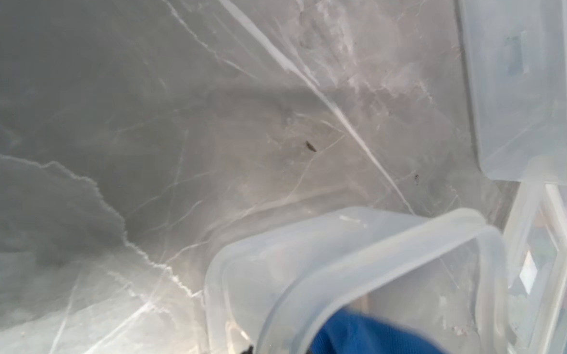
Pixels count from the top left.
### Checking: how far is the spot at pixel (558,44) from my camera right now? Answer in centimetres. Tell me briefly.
Depth: 19.6 cm.

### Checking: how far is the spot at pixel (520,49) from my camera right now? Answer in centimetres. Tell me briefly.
Depth: 21.5 cm.

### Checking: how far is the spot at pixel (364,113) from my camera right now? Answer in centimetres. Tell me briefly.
Depth: 19.1 cm.

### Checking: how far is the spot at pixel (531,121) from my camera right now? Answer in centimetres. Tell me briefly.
Depth: 22.5 cm.

